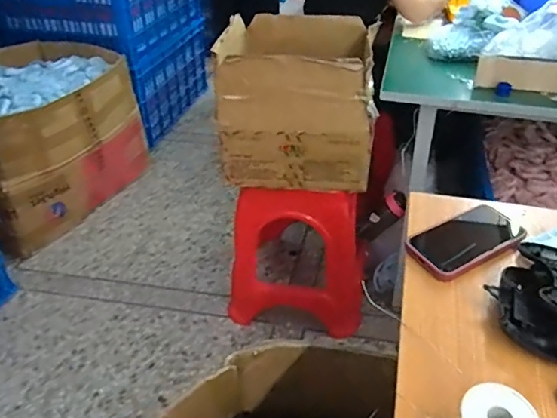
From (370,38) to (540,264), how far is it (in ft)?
2.862

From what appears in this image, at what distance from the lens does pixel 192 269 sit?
68.19 inches

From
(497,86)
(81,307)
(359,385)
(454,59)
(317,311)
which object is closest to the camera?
(359,385)

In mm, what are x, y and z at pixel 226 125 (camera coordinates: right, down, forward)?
(-116, -199, 1149)

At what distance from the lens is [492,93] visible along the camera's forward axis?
3.517 ft

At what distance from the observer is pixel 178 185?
2125mm

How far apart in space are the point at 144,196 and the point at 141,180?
14.6cm

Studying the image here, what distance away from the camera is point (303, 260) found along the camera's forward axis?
171.0 centimetres

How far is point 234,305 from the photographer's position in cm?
153.0

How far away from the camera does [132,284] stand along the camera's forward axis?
169.8 centimetres

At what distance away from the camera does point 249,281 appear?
1493 millimetres

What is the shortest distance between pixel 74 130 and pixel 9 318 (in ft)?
2.036

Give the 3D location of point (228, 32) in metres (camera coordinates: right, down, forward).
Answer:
(-0.121, -0.450, 1.225)

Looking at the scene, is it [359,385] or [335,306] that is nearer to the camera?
[359,385]

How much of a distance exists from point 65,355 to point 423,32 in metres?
1.393

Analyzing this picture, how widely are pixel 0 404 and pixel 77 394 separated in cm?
18.5

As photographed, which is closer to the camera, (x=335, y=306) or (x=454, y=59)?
(x=454, y=59)

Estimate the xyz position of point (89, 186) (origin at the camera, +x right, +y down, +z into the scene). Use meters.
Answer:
(-0.690, -0.092, 1.893)

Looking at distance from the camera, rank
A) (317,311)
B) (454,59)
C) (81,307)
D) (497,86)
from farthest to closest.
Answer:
(81,307) → (317,311) → (454,59) → (497,86)

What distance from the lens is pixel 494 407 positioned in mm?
411

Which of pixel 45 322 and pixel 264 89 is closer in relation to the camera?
pixel 264 89

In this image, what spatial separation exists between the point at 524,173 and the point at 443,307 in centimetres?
109.6

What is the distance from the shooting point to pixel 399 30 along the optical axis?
152.4 cm
